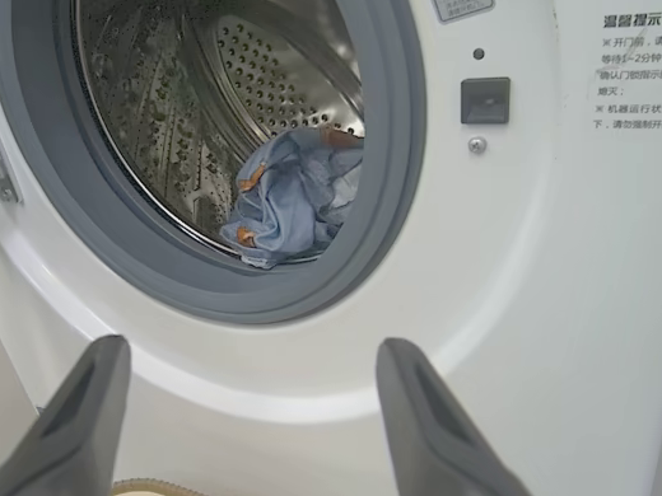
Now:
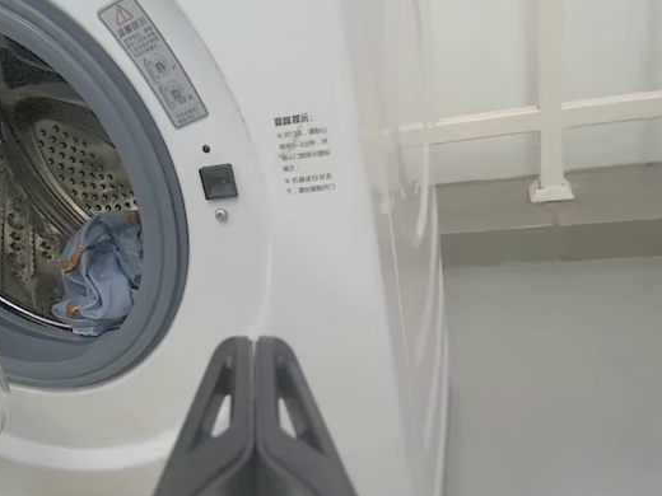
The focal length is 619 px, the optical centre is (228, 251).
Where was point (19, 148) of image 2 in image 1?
[197, 47]
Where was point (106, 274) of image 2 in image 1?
[288, 199]
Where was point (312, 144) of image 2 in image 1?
[656, 59]
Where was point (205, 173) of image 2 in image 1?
[468, 87]
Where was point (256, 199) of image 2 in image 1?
[538, 129]
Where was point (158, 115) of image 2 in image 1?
[420, 1]
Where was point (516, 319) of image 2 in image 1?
out of view
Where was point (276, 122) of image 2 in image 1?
[608, 22]
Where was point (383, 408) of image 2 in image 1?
[649, 422]
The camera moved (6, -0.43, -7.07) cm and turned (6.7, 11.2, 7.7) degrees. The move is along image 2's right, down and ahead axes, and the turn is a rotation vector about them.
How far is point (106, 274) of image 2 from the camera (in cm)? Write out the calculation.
Same point in image 1: (288, 199)
Lens distortion: small
Corrected for the turn = (288, 199) rotated by (-6.7, -11.2, -7.7) degrees = (164, 272)
Parallax in x = 164 - 106 = 58 px
Pixels from centre = 164 - 228 = -64 px
Depth = (focal length · move right - pixels from centre · move ahead) / parallax = (619 · 6 - (-64) · (-7.07)) / 58 = (3714 - 452.48) / 58 = 3261.52 / 58 = 56.2 cm
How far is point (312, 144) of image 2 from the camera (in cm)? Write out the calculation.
Same point in image 1: (656, 59)
Lens distortion: too large to triangulate
Depth ≈ 33.7 cm
